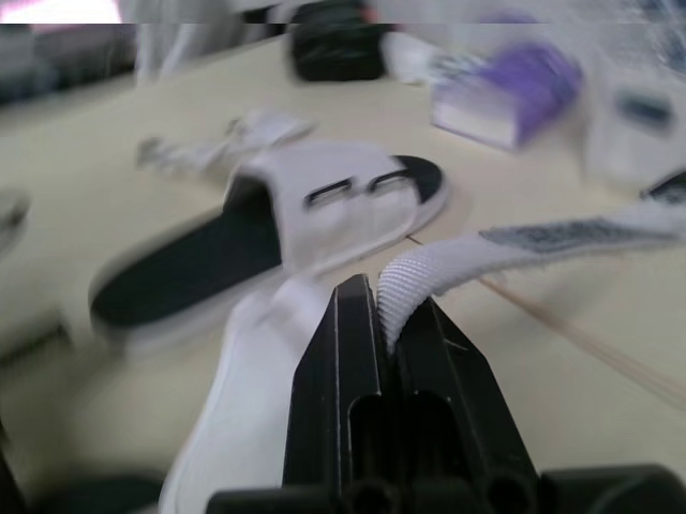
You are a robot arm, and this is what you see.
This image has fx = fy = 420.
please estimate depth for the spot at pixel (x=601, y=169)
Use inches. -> 12.9
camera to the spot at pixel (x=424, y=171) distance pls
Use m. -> 0.333
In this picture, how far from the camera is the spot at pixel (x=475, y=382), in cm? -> 6.3
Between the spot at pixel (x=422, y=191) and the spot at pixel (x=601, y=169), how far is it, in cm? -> 14.8
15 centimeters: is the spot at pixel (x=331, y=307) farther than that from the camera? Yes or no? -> No.
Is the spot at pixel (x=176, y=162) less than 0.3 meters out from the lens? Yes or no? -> No.
